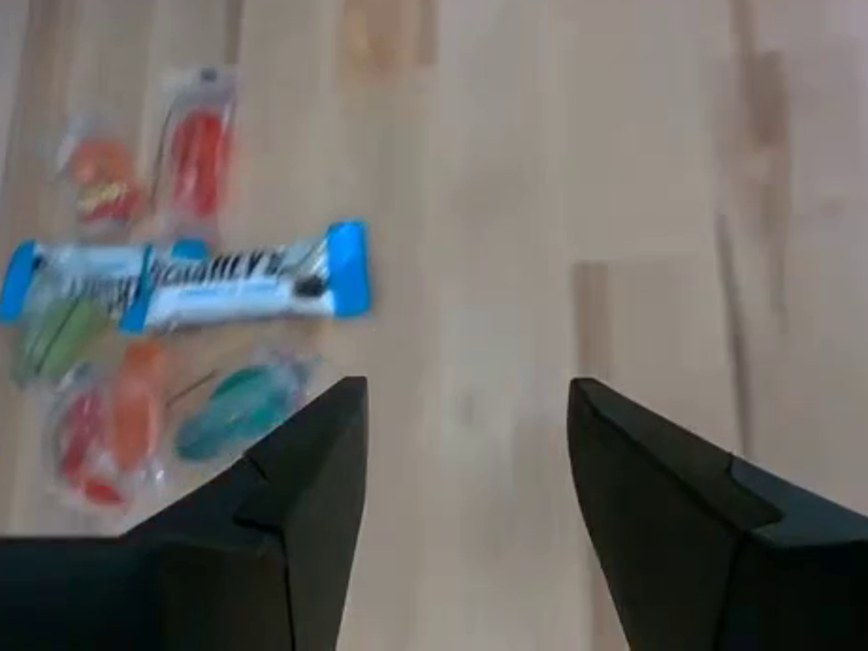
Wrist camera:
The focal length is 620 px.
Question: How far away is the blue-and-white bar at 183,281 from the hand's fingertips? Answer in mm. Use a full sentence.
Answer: The blue-and-white bar at 183,281 is located 144 millimetres from the end effector's fingertips.

